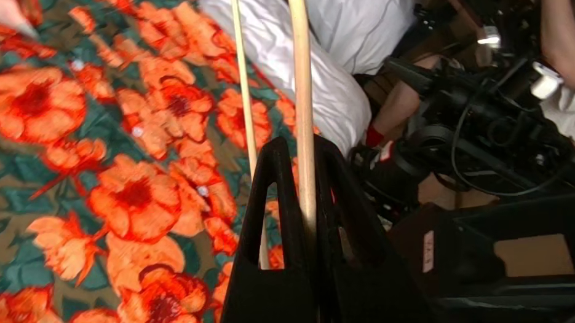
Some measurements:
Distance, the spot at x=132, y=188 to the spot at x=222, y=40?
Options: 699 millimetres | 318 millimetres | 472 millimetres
318 millimetres
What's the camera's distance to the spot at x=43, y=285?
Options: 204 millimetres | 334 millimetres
334 millimetres
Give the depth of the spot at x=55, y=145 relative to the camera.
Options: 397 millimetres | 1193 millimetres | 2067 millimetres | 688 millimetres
397 millimetres
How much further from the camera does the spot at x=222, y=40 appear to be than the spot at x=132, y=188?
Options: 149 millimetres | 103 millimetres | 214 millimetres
214 millimetres
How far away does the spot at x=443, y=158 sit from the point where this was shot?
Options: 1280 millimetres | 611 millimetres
611 millimetres
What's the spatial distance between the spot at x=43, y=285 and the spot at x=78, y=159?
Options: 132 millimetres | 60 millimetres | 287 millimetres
132 millimetres
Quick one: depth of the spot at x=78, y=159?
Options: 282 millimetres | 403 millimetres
403 millimetres
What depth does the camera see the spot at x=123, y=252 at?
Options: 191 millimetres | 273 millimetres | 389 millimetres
389 millimetres
